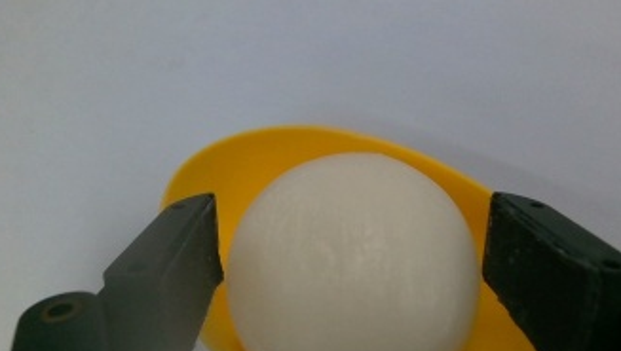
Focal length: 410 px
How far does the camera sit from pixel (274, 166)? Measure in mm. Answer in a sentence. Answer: From the lens, pixel (274, 166) is about 133 mm away.
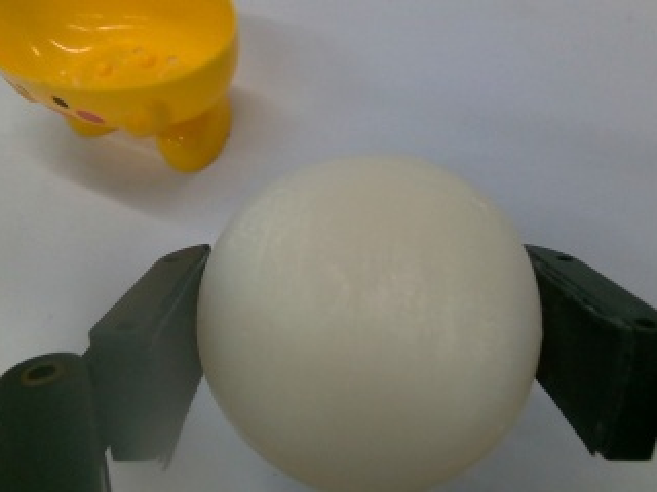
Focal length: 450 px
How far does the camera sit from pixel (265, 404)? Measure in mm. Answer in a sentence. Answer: From the lens, pixel (265, 404) is about 72 mm away.
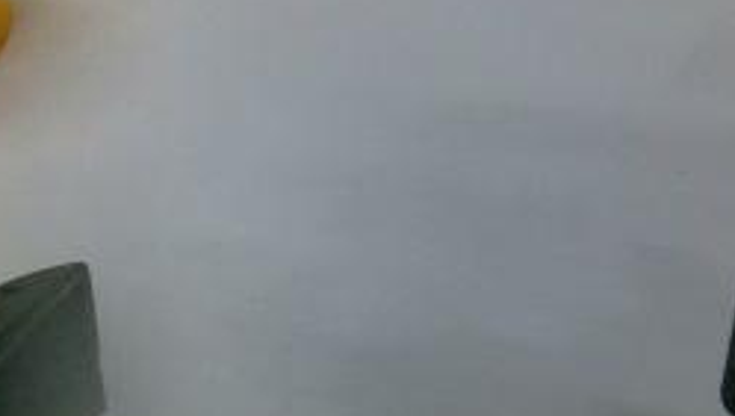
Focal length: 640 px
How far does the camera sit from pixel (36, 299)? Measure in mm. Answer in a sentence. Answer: From the lens, pixel (36, 299) is about 79 mm away.
